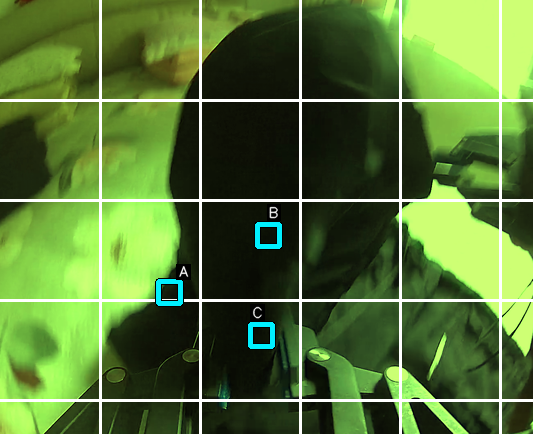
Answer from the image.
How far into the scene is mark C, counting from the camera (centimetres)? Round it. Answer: 8 centimetres.
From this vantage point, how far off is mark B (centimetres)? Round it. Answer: 7 centimetres.
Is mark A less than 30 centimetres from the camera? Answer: Yes.
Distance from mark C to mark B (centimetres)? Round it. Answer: 4 centimetres.
